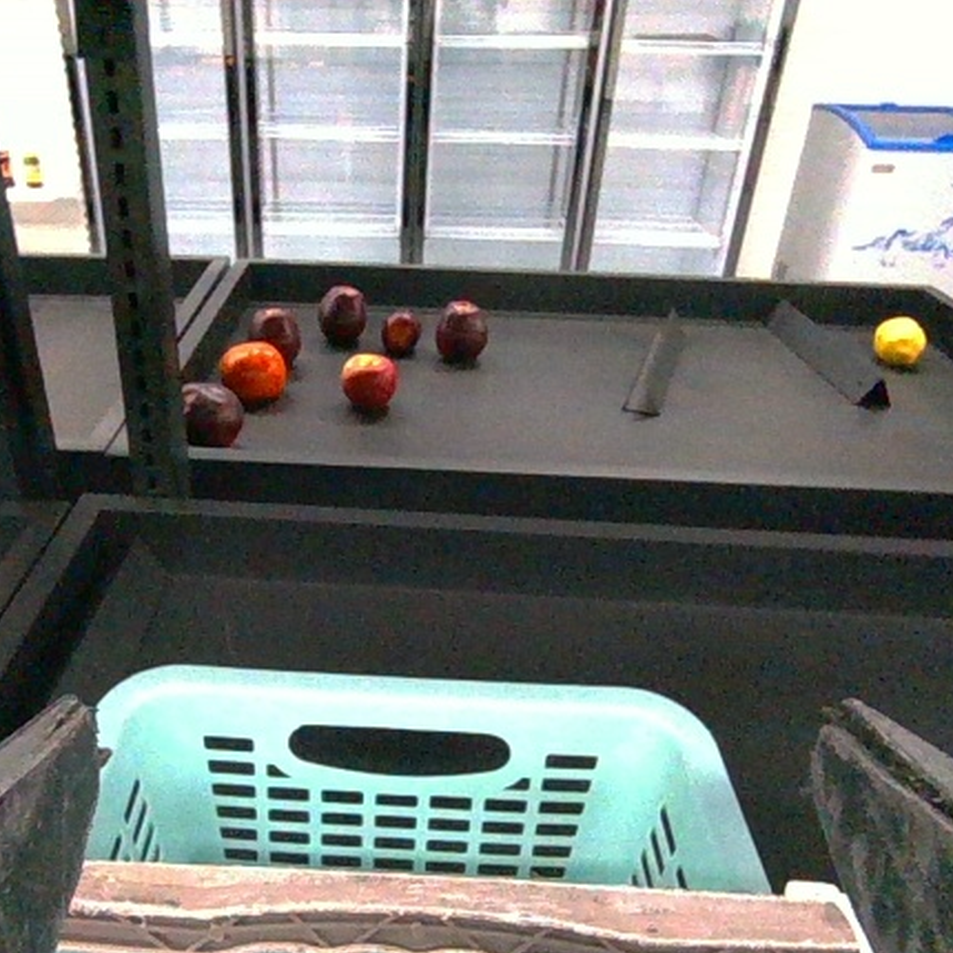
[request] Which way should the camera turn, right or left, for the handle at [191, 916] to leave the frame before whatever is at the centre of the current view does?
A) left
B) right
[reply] B
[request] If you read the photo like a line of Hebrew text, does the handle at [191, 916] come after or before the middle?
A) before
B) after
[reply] B
